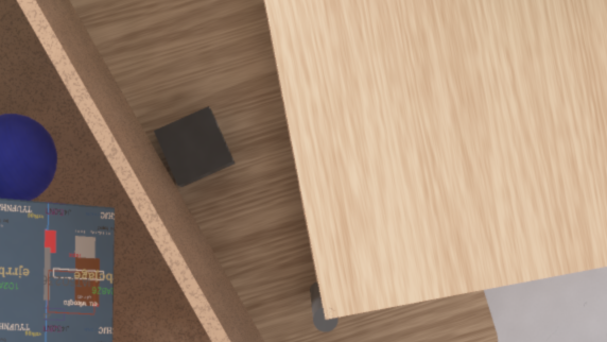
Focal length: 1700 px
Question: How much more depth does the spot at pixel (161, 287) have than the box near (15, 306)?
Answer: 17.3 cm

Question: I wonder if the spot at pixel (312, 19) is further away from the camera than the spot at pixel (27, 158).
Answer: no

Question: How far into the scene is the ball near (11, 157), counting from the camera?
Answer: 77.3 cm

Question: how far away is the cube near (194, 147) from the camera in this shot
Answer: 85.7 cm

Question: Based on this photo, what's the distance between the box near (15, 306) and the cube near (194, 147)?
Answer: 17.6 cm

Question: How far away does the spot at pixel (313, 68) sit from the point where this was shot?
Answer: 60.6 cm

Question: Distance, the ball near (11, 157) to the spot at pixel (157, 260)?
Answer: 13.5 cm

